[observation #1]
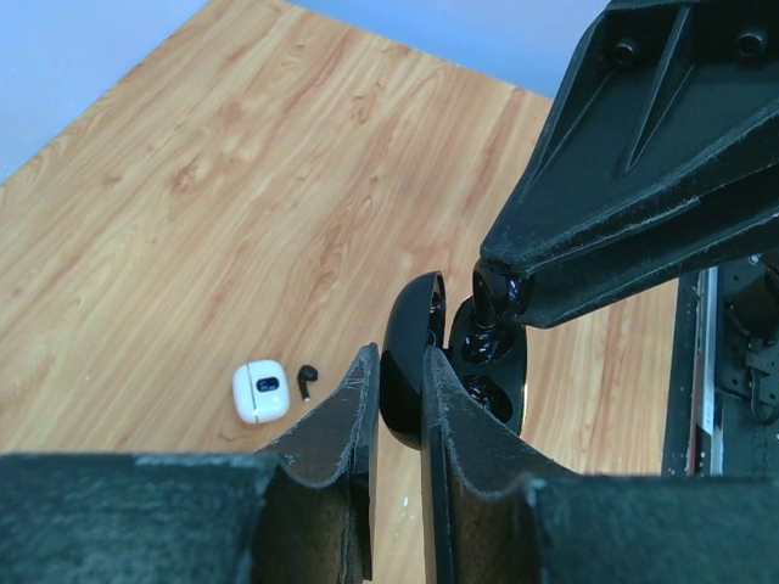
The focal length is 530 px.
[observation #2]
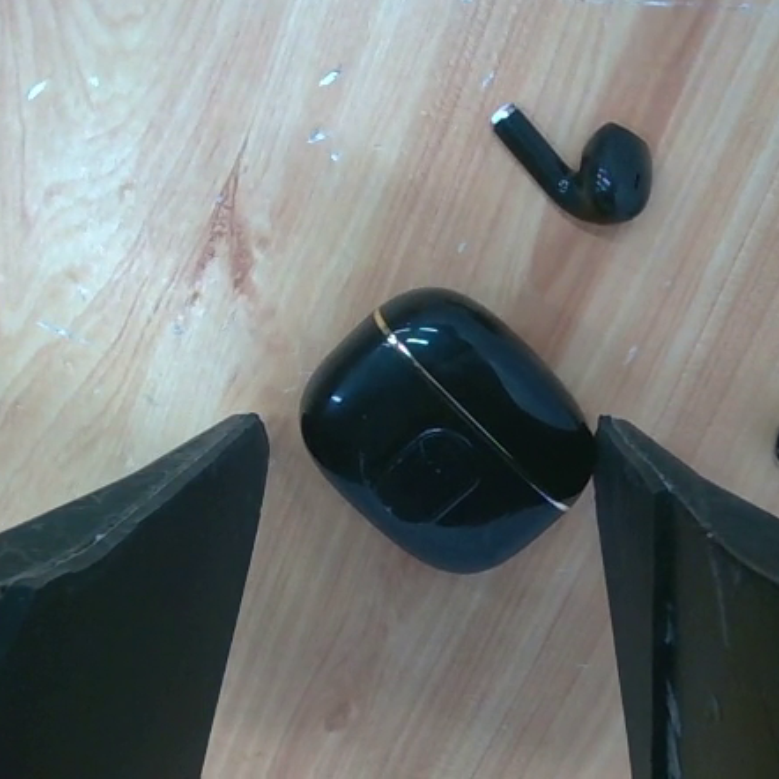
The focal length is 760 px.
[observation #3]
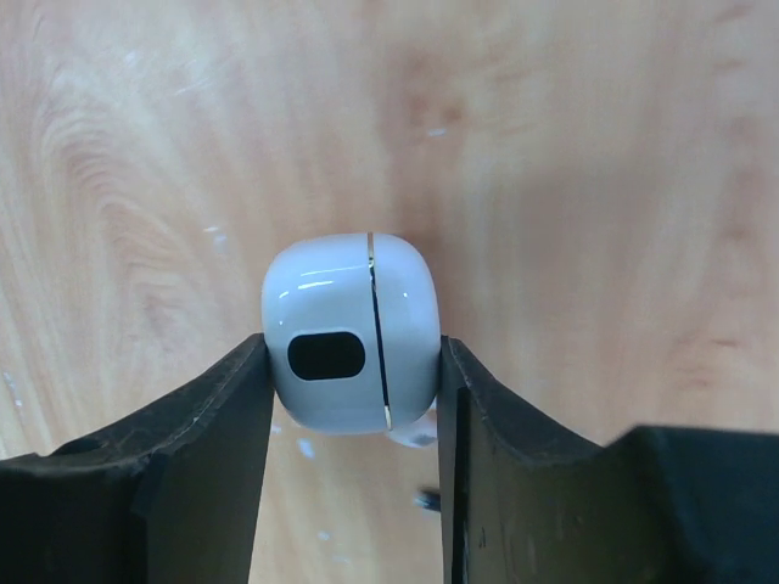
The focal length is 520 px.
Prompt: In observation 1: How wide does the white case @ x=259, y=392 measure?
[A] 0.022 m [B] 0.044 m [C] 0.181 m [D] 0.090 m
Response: [B]

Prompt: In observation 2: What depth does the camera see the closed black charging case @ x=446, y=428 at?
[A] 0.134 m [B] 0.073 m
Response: [A]

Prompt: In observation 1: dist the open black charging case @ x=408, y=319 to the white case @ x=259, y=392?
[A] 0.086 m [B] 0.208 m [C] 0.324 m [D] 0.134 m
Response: [C]

